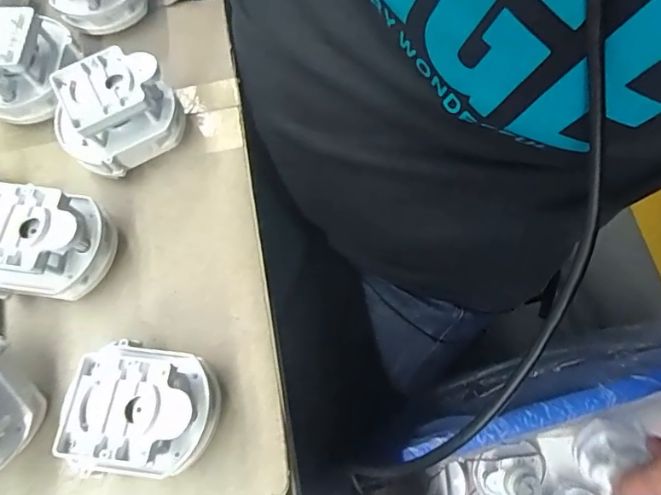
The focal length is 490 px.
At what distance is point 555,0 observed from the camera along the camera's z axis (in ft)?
0.465

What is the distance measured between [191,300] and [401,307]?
0.204m

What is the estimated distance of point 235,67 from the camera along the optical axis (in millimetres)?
345

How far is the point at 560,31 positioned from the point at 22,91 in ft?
1.049

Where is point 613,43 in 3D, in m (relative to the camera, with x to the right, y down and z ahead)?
(0.085, -0.061, 0.140)

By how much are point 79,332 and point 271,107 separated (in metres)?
0.177

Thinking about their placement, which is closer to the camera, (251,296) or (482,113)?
(482,113)

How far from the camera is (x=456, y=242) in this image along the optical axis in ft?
1.107

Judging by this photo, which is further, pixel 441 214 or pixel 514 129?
pixel 441 214

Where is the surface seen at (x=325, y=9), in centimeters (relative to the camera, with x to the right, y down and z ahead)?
(-0.2, -12.5, 25.6)

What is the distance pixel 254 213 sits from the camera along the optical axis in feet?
1.017

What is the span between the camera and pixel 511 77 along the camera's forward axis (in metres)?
0.174

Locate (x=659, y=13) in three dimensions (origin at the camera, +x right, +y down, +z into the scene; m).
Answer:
(0.091, -0.065, 0.127)

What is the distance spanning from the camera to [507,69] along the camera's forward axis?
172mm

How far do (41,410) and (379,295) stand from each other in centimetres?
26.3

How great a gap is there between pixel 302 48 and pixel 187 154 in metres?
0.103

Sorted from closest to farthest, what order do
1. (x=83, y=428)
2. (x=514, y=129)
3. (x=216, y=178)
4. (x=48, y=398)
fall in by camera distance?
1. (x=514, y=129)
2. (x=83, y=428)
3. (x=48, y=398)
4. (x=216, y=178)

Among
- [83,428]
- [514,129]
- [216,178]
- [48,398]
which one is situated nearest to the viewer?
[514,129]

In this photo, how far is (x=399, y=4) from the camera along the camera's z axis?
0.638 ft

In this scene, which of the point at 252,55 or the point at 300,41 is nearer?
the point at 300,41

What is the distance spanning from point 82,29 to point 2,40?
0.205ft

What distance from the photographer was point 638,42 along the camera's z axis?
0.136 m

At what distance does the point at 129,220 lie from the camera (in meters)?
0.314
